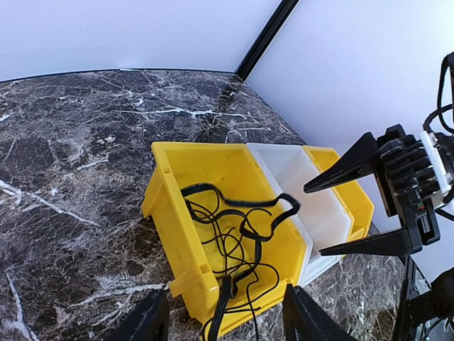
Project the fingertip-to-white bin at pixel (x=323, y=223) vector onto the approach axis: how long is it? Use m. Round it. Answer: Around 0.20 m.
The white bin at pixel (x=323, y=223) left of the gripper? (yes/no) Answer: No.
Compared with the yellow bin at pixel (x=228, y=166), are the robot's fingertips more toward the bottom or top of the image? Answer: Bottom.
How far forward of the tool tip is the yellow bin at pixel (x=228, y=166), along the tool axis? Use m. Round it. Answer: Around 0.20 m.
